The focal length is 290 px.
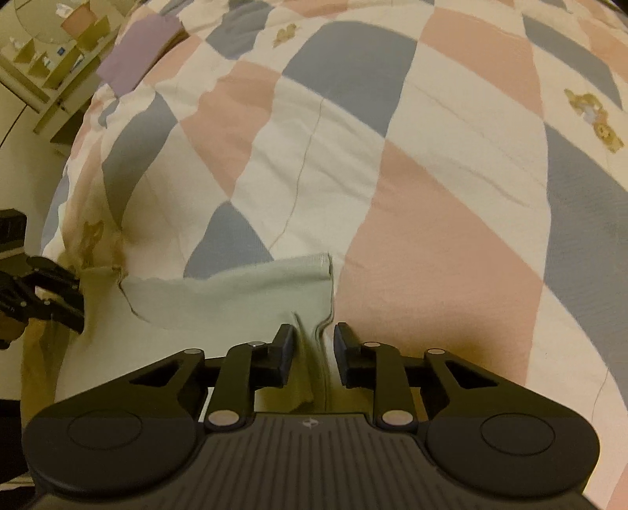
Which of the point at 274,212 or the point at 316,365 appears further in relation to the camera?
the point at 274,212

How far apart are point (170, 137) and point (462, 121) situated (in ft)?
0.952

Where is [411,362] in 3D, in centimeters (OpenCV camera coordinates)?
(3.3, 3.2, 9.1)

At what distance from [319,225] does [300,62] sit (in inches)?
7.40

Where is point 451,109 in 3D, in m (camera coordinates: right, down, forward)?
(0.107, -0.122, 0.184)

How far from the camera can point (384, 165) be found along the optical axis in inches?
7.47

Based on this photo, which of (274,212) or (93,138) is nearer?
(274,212)

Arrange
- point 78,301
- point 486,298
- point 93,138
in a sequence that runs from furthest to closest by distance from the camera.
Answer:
point 93,138
point 78,301
point 486,298

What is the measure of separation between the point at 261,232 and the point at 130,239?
0.152 meters

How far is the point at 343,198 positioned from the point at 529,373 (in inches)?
6.26

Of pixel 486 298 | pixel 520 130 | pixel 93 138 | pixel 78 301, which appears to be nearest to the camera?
pixel 486 298

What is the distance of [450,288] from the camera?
15.0 centimetres

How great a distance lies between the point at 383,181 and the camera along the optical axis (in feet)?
0.616

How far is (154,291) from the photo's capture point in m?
0.212

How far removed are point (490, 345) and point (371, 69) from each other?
24.0 cm

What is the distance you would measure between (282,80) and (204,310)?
22.5 centimetres

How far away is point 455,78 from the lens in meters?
0.191

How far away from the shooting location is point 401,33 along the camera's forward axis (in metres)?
0.224

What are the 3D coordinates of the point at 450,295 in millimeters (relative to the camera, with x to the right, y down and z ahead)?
(75, 16, 148)

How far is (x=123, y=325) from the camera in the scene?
0.672 ft

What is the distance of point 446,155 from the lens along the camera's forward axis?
0.177 m

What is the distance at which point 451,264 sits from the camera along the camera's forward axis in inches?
6.09

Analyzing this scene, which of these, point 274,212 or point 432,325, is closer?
point 432,325
